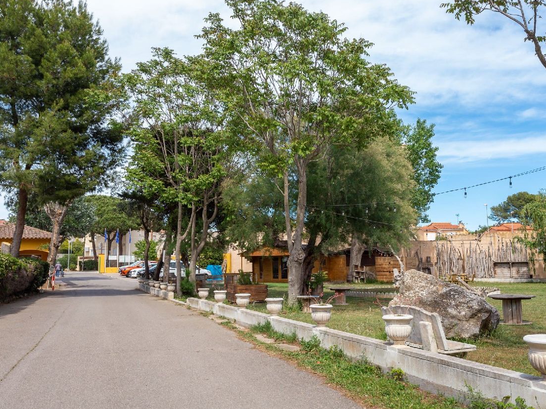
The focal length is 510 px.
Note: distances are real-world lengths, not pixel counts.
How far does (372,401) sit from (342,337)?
2574 millimetres

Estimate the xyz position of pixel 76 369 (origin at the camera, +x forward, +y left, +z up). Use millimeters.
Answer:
(8355, 3135, -2643)

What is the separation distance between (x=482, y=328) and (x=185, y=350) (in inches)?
234

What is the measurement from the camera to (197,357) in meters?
9.48

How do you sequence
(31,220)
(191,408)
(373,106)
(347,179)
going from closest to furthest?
(191,408) < (373,106) < (347,179) < (31,220)

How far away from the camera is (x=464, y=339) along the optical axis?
9749mm

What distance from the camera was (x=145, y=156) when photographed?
24949 mm

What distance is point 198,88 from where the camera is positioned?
2435 centimetres

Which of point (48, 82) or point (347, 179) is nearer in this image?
point (347, 179)

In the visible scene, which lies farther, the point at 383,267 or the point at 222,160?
the point at 383,267

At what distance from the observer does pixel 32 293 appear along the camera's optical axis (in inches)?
1169

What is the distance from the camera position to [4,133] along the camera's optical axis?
26.7 meters

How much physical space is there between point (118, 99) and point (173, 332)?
1572cm

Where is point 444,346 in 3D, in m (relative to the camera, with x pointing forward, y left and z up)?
(7.03, -2.37, -1.96)

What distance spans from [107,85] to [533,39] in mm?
21478

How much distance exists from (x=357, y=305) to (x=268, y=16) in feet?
36.1

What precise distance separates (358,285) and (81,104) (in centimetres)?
2031

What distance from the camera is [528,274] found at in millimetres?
34385

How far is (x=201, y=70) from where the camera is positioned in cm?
1814

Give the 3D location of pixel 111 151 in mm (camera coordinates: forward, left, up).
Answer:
(30800, 9516, 3114)

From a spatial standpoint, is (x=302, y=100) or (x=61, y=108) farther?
(x=61, y=108)

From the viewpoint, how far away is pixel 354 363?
26.6 ft

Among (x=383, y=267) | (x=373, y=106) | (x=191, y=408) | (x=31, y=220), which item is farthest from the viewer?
(x=31, y=220)
